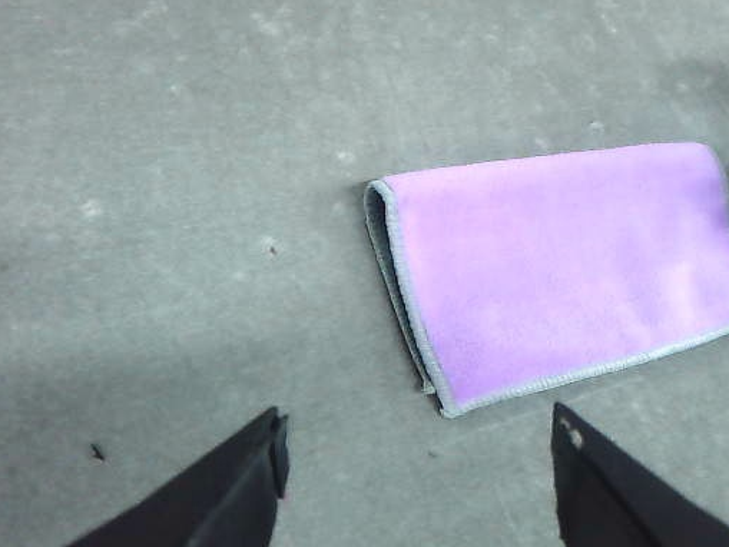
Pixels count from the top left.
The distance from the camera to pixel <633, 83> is 0.445 meters.
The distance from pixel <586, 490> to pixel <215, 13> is 0.344 meters.
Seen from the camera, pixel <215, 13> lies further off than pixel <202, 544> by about 0.282 meters.
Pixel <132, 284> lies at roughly 0.299 meters from the camera.
